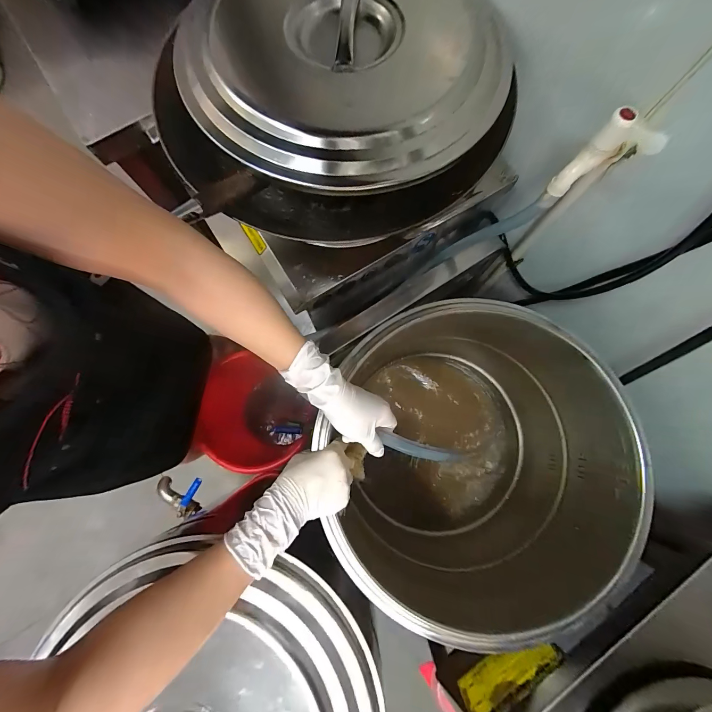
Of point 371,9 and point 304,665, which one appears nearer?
point 304,665

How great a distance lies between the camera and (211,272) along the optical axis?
27.6cm

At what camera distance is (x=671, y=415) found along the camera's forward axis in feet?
1.673

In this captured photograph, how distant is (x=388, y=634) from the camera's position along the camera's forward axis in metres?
1.001

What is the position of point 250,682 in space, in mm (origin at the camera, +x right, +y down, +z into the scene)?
(-117, 363, 334)

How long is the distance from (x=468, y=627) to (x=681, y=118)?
67.4 cm

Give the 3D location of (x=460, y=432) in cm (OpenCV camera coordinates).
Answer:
(26.4, 19.3, 76.1)

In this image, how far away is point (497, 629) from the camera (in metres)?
0.357

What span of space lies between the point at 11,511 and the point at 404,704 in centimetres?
130.8

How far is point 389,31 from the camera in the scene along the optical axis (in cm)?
37.1

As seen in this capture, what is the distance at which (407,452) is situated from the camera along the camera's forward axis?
40.1 centimetres

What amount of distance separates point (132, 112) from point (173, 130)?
45.3 cm

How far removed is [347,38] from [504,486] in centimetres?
85.8

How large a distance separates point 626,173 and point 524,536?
1.965ft

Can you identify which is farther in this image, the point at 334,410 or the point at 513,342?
the point at 513,342

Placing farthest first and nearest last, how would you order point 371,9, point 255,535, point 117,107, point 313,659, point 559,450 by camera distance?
point 117,107 → point 559,450 → point 371,9 → point 313,659 → point 255,535

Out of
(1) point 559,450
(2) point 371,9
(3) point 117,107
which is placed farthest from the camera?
(3) point 117,107

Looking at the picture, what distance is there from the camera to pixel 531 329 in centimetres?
43.2

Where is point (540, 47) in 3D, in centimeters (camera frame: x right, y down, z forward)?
(25.4, -42.4, 41.4)

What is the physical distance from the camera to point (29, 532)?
0.934m

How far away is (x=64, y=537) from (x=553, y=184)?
5.070ft

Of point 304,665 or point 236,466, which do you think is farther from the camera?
point 236,466

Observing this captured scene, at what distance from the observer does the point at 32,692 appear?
0.196m
